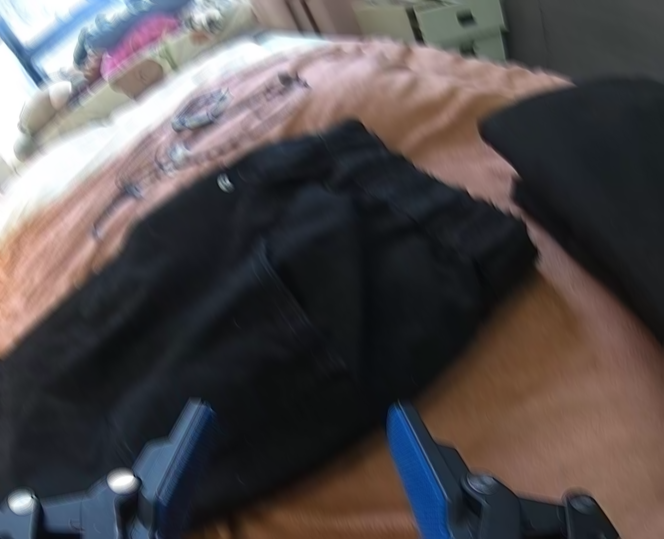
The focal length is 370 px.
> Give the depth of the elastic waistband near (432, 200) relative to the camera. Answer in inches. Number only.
7.8
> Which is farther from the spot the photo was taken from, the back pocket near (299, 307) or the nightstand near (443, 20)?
nightstand
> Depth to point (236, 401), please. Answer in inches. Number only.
5.9
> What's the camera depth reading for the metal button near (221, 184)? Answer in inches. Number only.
9.8
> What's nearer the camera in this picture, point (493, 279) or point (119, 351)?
point (493, 279)
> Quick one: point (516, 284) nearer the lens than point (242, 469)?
no
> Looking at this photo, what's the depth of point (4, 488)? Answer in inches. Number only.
6.3
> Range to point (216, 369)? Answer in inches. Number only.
6.2
